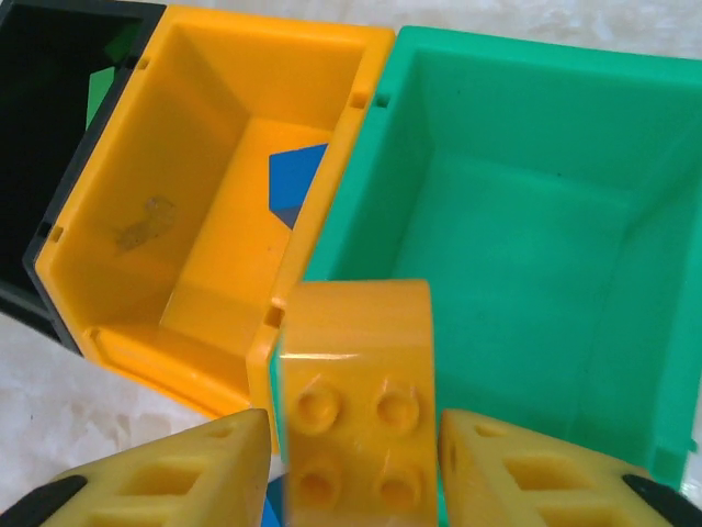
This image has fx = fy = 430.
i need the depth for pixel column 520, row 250 Estimated at 210 mm.
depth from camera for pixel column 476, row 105 185 mm, roughly.
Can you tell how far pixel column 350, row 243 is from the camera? I'd say 155 mm.
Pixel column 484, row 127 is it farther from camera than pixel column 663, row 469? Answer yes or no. yes
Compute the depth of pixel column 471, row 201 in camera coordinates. Estimated at 222 mm.
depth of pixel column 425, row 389 That's 76 mm.
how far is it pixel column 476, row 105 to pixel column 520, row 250 Around 72 mm, point to point.
